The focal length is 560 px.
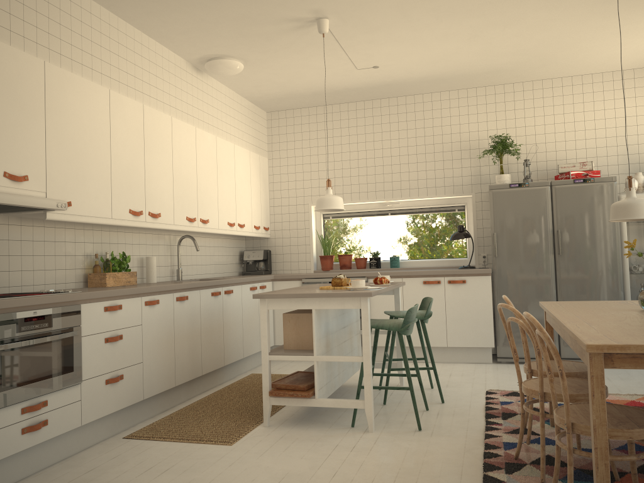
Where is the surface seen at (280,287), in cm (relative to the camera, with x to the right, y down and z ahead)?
(-45, 54, 607)

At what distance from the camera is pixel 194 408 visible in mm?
4123

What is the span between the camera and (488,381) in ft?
15.5

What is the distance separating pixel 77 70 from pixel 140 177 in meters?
0.90

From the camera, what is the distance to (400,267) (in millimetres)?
6400

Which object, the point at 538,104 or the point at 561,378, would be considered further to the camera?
the point at 538,104

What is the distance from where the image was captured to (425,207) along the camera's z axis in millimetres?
6362

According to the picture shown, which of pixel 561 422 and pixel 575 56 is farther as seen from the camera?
pixel 575 56

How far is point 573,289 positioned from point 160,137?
157 inches

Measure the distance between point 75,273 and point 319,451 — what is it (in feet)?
7.09

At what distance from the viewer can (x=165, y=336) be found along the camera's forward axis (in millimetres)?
4059

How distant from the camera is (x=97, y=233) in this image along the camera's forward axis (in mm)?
4231

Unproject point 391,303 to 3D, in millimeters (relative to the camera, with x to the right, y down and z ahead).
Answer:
(712, 677, 5717)

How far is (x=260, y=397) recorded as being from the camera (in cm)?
437

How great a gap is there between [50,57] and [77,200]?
886 millimetres

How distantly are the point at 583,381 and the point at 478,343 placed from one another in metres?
2.70

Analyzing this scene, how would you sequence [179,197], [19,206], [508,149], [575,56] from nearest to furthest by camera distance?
[19,206] → [179,197] → [575,56] → [508,149]

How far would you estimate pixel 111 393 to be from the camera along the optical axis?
11.3 feet

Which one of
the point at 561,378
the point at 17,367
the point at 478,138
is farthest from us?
the point at 478,138

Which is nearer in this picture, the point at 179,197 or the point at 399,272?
the point at 179,197

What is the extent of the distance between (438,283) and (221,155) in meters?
2.52

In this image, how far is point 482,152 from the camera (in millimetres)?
5658

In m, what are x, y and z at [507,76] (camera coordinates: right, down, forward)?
(1.92, -1.66, 5.75)
